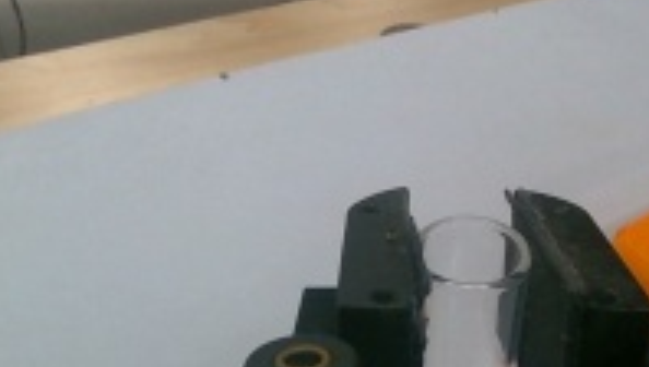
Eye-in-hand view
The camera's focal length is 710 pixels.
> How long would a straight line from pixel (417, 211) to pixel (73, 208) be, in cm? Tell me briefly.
Approximately 15 centimetres.
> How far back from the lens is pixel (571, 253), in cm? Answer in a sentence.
It's 9 centimetres away.
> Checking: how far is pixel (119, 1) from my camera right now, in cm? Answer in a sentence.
It's about 202 centimetres away.
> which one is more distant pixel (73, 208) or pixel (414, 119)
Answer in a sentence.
Pixel (414, 119) is the farther one.
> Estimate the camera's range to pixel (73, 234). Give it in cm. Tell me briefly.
Around 30 centimetres.
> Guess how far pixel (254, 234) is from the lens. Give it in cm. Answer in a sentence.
Pixel (254, 234) sits about 30 centimetres away.
